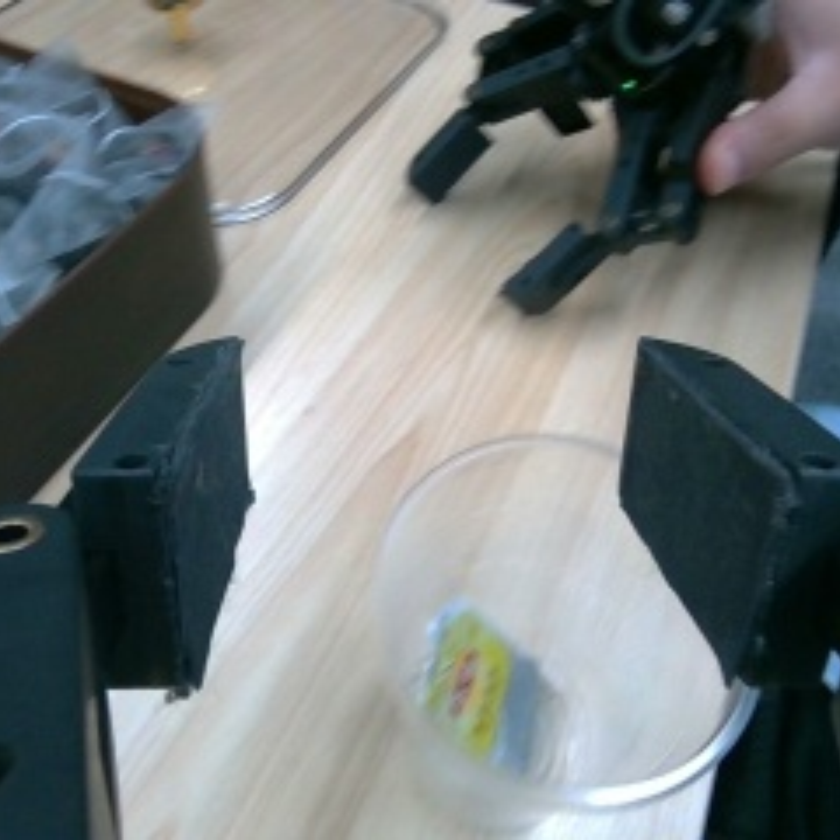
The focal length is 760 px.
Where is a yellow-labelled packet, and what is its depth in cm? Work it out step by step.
Location: (484, 687)
Endpoints: (470, 759), (497, 635)
Apparent span = sqrt((497 - 470)^2 + (759 - 635)^2) = 127 px
Real span ≈ 3.6 cm
Depth = focal length * real span / apparent span = 760 * 3.6 / 127 = 21.5 cm
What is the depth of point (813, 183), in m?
0.378
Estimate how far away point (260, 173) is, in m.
0.363
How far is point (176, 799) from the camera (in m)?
0.198
